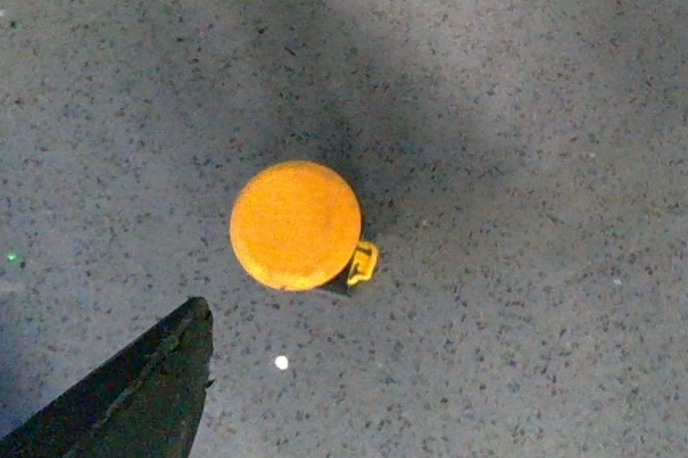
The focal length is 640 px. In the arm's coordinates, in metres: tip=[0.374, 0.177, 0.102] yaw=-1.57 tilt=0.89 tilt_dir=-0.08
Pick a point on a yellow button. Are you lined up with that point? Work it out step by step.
Yellow button: pixel (297, 218)
Going straight down, the gripper lands at: (399, 376)
Error right in the picture ≈ -0.037 m
Error up in the picture ≈ 0.039 m
Picture right, in the arm's axes = (cos(yaw), sin(yaw)) = (cos(-1.57), sin(-1.57)) = (0.001, -1.000)
Picture up, in the arm's axes = (-sin(yaw), cos(yaw)) = (1.000, 0.001)
Move = error right · picture right + error up · picture up = -0.037 · (0.001, -1.000) + 0.039 · (1.000, 0.001) = (0.039, 0.037) m
New position = tip + move = (0.374, 0.177) + (0.039, 0.037) = (0.413, 0.214) m
Length of the move = √(0.039² + 0.037²) = 0.054 m
Lined up (within 0.02 m)? 0.054 ≥ 0.02, so no
